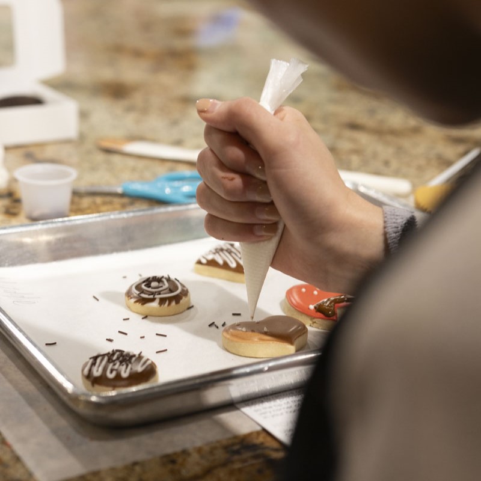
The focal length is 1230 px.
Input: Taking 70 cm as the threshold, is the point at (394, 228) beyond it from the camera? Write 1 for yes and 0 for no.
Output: 1
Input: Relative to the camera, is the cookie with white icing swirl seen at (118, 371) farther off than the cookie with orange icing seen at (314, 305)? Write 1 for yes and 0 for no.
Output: 0
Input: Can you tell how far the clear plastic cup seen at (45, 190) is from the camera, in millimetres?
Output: About 1172 mm from the camera.
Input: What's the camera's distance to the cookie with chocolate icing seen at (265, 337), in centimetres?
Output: It's roughly 93.5 cm from the lens.
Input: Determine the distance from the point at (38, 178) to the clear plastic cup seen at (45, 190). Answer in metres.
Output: Best guess: 0.044 m.
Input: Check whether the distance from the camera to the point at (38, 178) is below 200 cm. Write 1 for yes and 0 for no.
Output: 1
